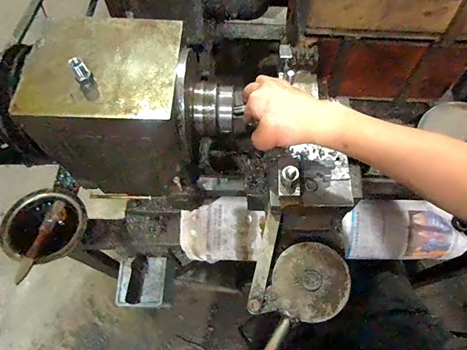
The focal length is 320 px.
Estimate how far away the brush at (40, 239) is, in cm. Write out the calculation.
Edges: (65, 202), (15, 277)
Actual span across the line of sight ≈ 15.6 cm
Span in pixels = √((65 - 15)² + (277 - 202)²) = 90 px
Distance from the camera = focal length · actual span / span in pixels = 320 · 15.6 / 90 = 55.5 cm
